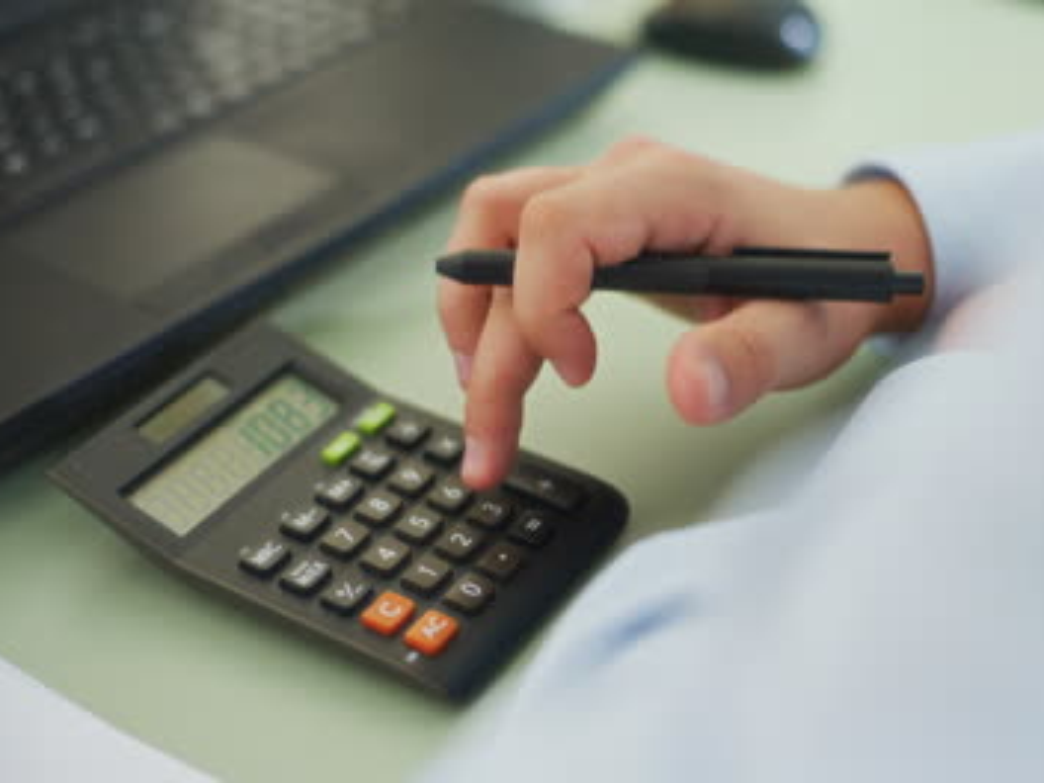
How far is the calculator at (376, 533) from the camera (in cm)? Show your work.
Endpoints: (136, 402), (559, 606)
Physical size ≈ 12.3 cm
Size in pixels = √((559 − 136)² + (606 − 402)²) = 470 px
Focal length ≈ 1150 px
Distance = focal length × physical size / size in pixels = 1150 × 12.3 / 470 = 30.1 cm
